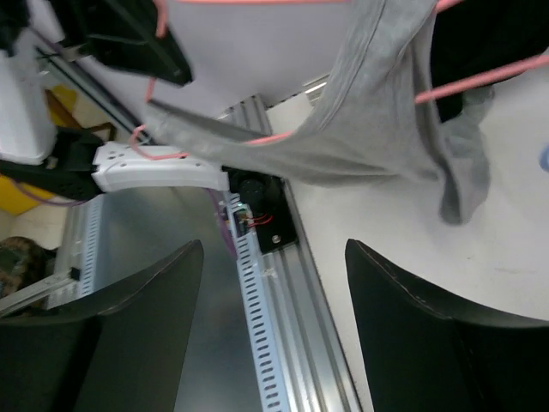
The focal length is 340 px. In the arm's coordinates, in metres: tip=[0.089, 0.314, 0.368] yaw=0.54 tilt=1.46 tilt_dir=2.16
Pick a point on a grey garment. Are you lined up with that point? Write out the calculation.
Grey garment: pixel (380, 81)
Spot straight below the gripper: (380, 362)
Error right in the picture: about 0.062 m
Error up in the picture: about 0.093 m
Picture right, in the arm's axes = (cos(yaw), sin(yaw)) = (cos(0.54), sin(0.54)) = (0.858, 0.514)
Picture up, in the arm's axes = (-sin(yaw), cos(yaw)) = (-0.514, 0.858)
Move = error right * picture right + error up * picture up = 0.062 * (0.858, 0.514) + 0.093 * (-0.514, 0.858) = (0.005, 0.112) m
Target = tip + move = (0.089, 0.314) + (0.005, 0.112) = (0.094, 0.426) m
Distance to move = sqrt(0.005^2 + 0.112^2) = 0.112 m
Lined up (within 0.02 m)? 0.112 >= 0.02, so no
